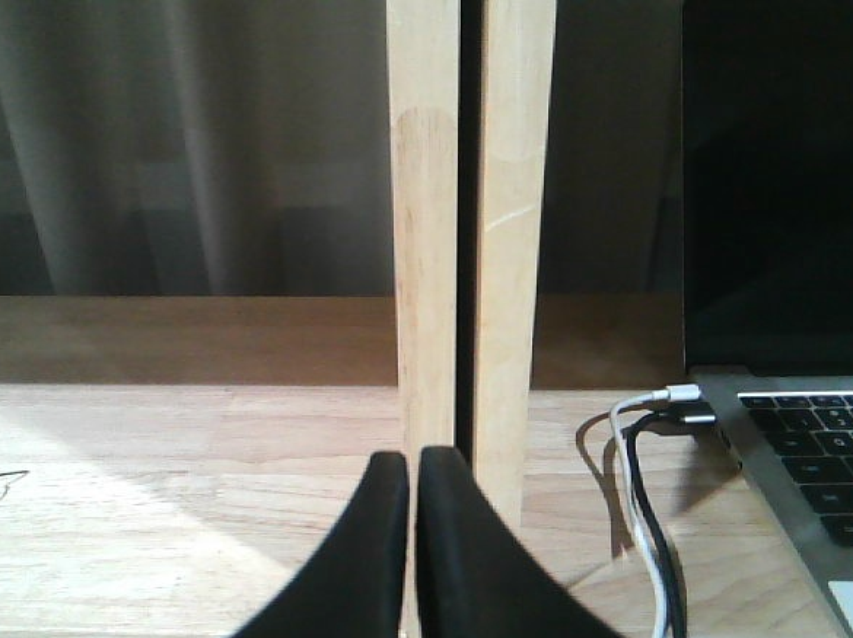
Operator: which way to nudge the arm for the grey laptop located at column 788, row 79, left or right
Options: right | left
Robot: right
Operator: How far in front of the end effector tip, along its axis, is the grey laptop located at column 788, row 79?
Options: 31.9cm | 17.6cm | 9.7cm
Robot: 31.9cm
